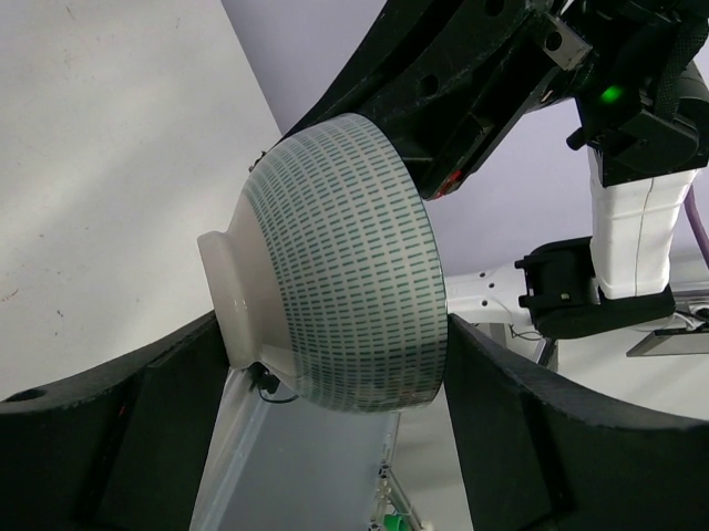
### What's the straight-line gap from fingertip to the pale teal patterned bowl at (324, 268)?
Something like 3.8 cm.

